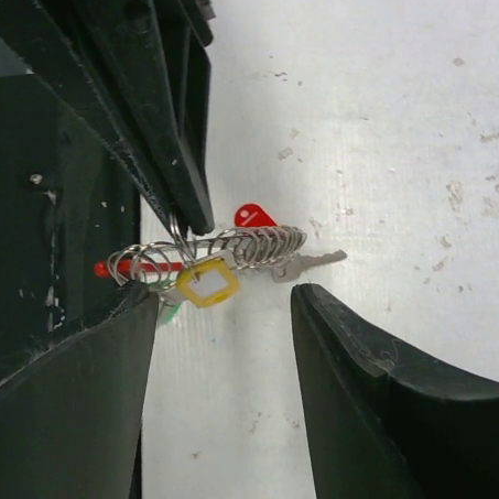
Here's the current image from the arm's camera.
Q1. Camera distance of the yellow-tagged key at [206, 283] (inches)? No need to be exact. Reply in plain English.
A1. Looking through the camera, the yellow-tagged key at [206, 283] is about 8 in away.

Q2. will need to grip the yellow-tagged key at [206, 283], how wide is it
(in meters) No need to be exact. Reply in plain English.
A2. The estimated width of the yellow-tagged key at [206, 283] is 0.02 m.

